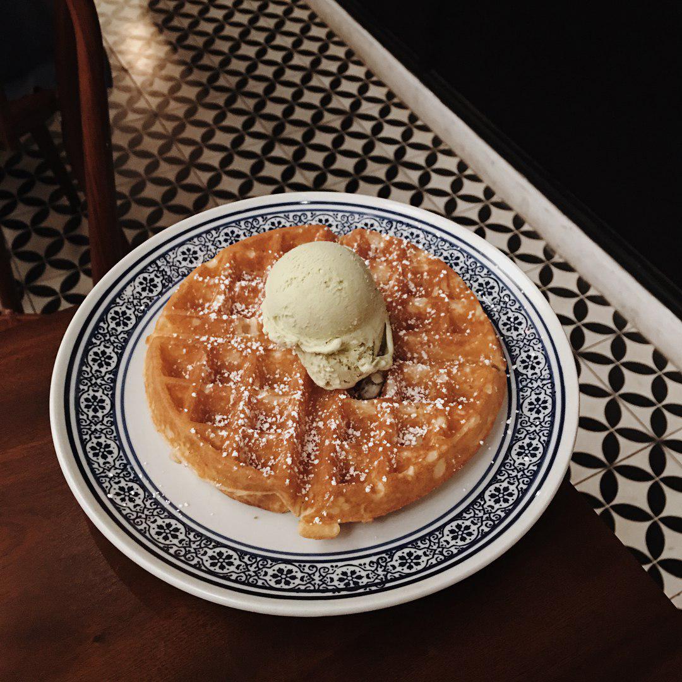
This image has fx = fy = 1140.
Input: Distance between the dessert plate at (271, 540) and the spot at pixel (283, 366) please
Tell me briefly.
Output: Somewhere around 10 cm.
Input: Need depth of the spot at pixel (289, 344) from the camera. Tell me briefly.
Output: Depth: 57 cm.
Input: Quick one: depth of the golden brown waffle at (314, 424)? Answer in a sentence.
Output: The depth is 56 cm.
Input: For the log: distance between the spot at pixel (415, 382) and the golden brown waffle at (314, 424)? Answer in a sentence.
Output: It comes to 6 cm.
